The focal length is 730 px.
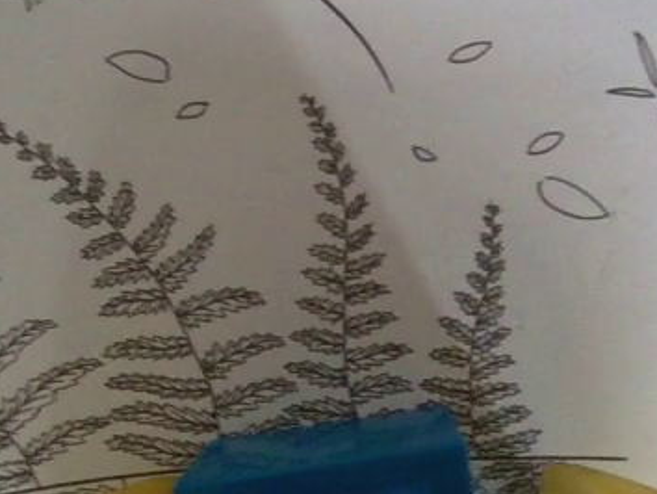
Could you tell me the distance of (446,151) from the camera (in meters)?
0.095

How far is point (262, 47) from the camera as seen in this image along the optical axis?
0.317ft

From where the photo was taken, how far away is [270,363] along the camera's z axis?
0.315 feet

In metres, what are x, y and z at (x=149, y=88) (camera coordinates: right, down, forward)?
(-0.024, -0.021, 0.097)

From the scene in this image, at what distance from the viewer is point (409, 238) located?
95 mm

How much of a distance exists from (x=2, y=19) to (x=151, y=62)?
0.021 meters

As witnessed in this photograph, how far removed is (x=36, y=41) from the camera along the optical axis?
0.098 metres

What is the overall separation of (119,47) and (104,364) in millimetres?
42

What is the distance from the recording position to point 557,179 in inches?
3.71

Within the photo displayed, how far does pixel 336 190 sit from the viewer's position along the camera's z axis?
0.096m

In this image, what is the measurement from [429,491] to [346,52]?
0.056 m

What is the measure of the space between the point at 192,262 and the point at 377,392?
0.098 ft

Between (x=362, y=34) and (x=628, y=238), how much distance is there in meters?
0.044

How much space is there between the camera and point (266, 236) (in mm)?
96

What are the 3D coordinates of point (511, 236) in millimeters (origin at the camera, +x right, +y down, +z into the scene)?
(24, -1, 94)

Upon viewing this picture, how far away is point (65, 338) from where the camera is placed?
0.321 ft

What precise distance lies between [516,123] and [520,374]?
33mm

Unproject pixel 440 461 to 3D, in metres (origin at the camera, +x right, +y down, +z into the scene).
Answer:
(0.012, 0.022, 0.075)
